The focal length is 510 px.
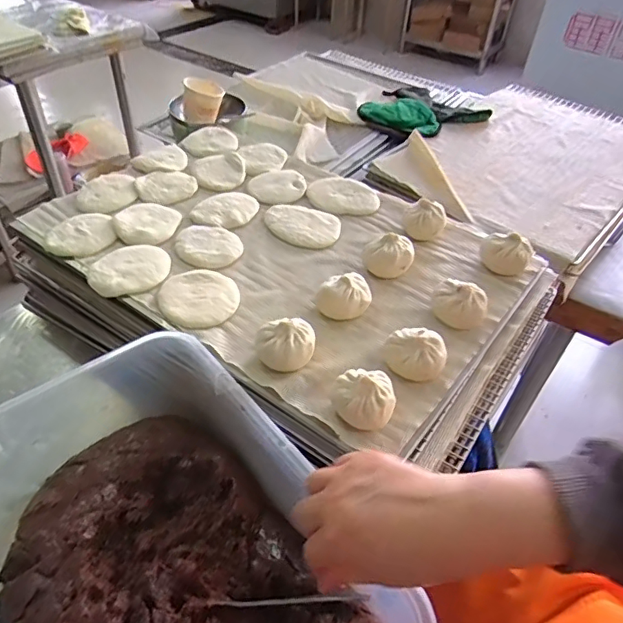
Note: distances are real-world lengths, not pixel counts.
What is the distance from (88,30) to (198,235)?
131.1 cm

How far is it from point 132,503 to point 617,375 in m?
1.734

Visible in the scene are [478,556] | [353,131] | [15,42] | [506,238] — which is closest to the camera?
[478,556]

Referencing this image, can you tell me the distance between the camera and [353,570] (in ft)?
1.089

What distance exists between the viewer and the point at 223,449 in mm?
545

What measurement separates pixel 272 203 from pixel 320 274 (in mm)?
177

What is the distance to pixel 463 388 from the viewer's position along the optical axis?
53.3 cm

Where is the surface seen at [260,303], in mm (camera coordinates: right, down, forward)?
(-60, -9, 603)

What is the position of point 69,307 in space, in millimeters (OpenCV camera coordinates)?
(-326, -6, 692)

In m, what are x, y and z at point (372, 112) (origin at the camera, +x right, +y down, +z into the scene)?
(0.132, -0.430, 1.108)

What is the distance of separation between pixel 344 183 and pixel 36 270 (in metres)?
0.449

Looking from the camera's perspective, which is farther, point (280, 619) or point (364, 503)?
point (280, 619)

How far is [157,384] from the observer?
2.093ft

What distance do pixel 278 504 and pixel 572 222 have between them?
63.1cm

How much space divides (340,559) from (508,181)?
30.52 inches

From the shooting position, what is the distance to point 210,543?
45.6 cm

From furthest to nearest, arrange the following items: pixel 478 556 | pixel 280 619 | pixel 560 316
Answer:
pixel 560 316 > pixel 280 619 > pixel 478 556

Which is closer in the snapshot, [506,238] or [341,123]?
[506,238]

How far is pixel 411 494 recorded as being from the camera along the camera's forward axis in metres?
0.333

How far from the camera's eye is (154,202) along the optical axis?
2.409 feet

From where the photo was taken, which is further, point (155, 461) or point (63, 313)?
point (63, 313)

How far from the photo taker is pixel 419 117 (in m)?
1.071

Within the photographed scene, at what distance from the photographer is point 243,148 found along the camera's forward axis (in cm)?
86.0
